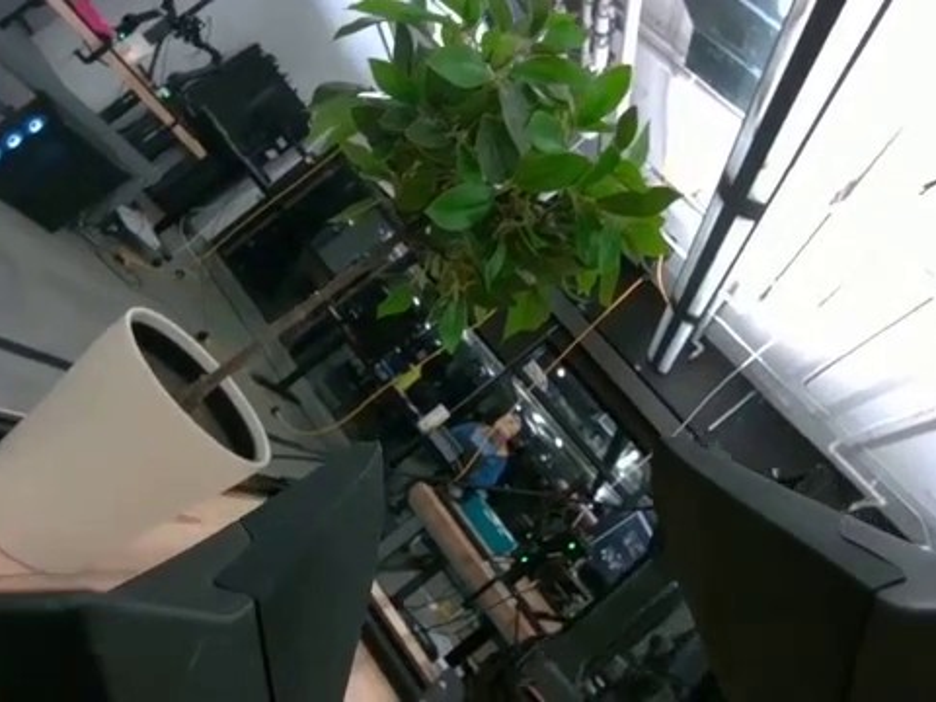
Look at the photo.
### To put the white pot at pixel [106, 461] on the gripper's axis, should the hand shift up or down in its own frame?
Down

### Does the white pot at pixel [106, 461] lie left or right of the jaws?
Left

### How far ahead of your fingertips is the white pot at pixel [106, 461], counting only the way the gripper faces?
22.6 cm

